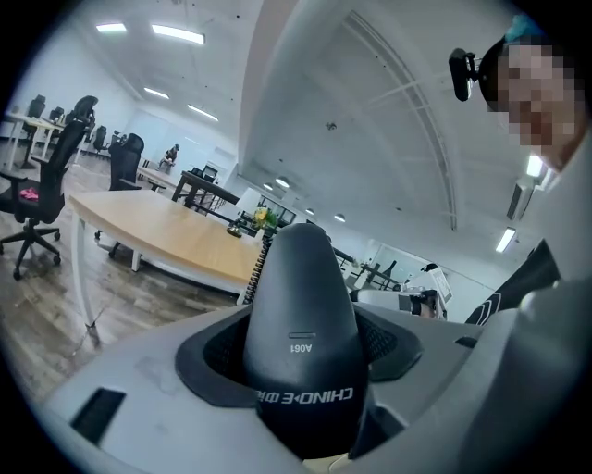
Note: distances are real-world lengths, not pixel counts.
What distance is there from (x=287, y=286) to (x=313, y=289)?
0.018 meters

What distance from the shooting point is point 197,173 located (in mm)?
2903

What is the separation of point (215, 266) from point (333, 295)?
545 mm

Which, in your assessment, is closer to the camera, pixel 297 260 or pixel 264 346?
pixel 264 346

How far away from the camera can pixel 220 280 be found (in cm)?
49.9

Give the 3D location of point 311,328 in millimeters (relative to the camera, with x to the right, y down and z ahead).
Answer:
(8, 56, 77)

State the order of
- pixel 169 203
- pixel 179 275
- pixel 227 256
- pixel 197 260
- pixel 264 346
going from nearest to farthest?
pixel 264 346 → pixel 197 260 → pixel 227 256 → pixel 169 203 → pixel 179 275

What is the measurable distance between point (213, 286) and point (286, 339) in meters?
1.594

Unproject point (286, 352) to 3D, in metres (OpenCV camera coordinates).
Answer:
(-0.007, 0.067, 0.068)

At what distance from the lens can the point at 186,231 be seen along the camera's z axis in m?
0.613

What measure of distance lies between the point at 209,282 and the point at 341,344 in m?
1.642

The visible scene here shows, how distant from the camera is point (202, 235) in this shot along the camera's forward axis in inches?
27.22

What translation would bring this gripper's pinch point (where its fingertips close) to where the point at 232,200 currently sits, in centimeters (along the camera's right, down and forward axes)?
(-65.5, -41.2, 117.0)

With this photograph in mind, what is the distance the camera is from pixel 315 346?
7.0 centimetres

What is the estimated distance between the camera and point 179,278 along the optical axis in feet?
3.697

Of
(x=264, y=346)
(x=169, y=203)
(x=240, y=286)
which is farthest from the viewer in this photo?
(x=169, y=203)

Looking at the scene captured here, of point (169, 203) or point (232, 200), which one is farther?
point (232, 200)

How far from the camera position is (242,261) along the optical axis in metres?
0.686

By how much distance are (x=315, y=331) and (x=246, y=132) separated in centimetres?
309.1

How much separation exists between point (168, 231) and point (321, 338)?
74.7 cm

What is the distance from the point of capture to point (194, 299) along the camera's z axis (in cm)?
105.8

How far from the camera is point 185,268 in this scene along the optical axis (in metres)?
0.431

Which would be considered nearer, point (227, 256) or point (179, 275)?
point (227, 256)

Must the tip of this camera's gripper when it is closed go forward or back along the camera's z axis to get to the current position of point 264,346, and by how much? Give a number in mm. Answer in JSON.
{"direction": "back", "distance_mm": 39}

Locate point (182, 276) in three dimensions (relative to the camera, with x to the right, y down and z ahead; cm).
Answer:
(-116.3, 39.9, 114.4)

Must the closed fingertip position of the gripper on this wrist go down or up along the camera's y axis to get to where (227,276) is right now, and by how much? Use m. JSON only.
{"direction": "down", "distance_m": 0.102}

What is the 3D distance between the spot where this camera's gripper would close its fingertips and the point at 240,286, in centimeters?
52.1
